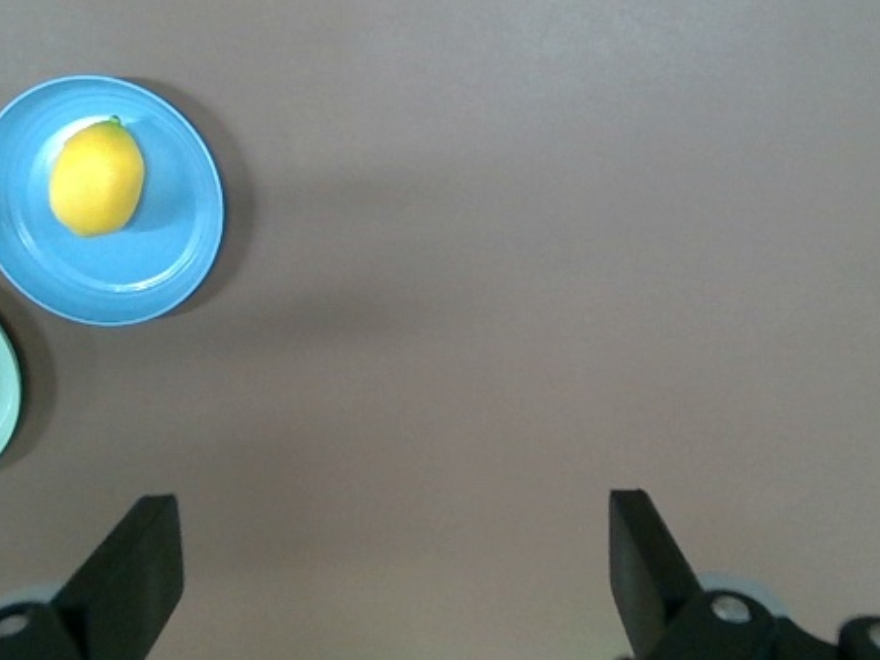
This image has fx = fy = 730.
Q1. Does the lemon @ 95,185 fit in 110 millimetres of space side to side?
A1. Yes.

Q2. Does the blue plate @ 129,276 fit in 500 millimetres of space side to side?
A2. Yes.

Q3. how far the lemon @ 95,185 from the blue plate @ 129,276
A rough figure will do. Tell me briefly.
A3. Close to 96 millimetres.

